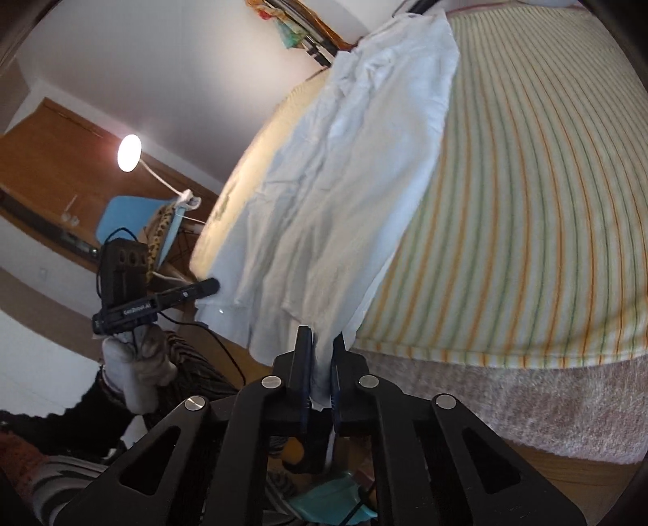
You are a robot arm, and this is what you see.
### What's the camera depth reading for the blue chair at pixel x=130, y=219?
89.1 cm

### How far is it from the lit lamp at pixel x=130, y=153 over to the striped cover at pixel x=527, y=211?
78.8 cm

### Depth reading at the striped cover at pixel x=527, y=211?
10.0 cm

